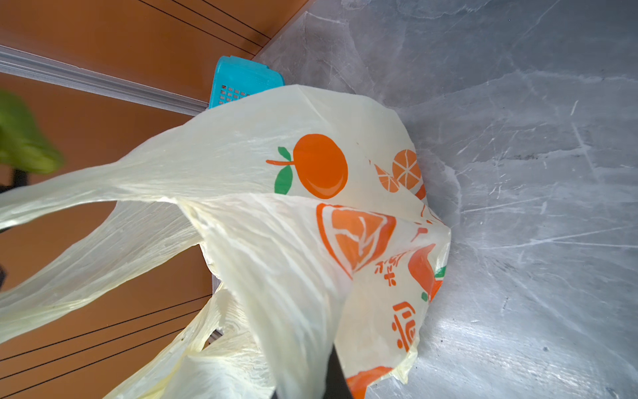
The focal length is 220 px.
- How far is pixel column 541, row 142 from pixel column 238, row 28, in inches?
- 22.6 inches
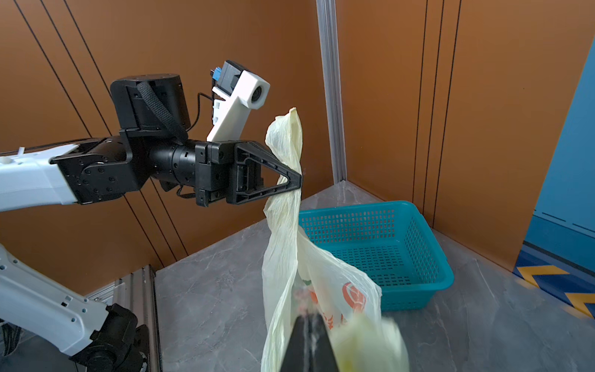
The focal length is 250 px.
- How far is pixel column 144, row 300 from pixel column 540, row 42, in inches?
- 38.9 inches
